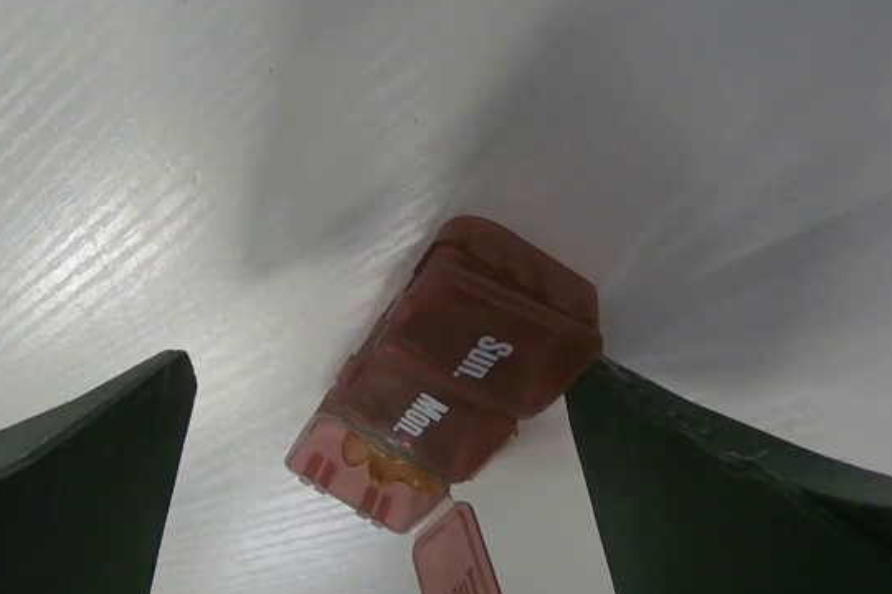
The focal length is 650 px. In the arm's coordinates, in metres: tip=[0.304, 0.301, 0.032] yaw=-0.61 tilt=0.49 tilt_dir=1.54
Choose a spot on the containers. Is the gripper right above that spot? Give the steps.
Containers: at (489, 344)
Where the gripper would land: (377, 362)
Error right in the picture ≈ 0.027 m
Error up in the picture ≈ 0.018 m
Picture right, in the arm's axes = (cos(yaw), sin(yaw)) = (cos(-0.61), sin(-0.61)) = (0.820, -0.573)
Picture up, in the arm's axes = (-sin(yaw), cos(yaw)) = (0.573, 0.820)
Move = error right × picture right + error up × picture up = 0.027 × (0.820, -0.573) + 0.018 × (0.573, 0.820) = (0.032, -0.001) m
Target = tip + move = (0.304, 0.301) + (0.032, -0.001) = (0.336, 0.300) m
Distance to move = √(0.032² + (-0.001)²) = 0.032 m
Lined up (within 0.02 m)? 0.032 ≥ 0.02, so no
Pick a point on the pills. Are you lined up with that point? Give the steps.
Pills: at (395, 467)
Where the gripper would land: (377, 362)
Error right in the picture ≈ 0.005 m
Error up in the picture ≈ -0.028 m
Picture right, in the arm's axes = (cos(yaw), sin(yaw)) = (cos(-0.61), sin(-0.61)) = (0.820, -0.573)
Picture up, in the arm's axes = (-sin(yaw), cos(yaw)) = (0.573, 0.820)
Move = error right × picture right + error up × picture up = 0.005 × (0.820, -0.573) + (-0.028) × (0.573, 0.820) = (-0.012, -0.026) m
Target = tip + move = (0.304, 0.301) + (-0.012, -0.026) = (0.292, 0.275) m
Distance to move = √((-0.012)² + (-0.026)²) = 0.029 m
Lined up (within 0.02 m)? 0.029 ≥ 0.02, so no
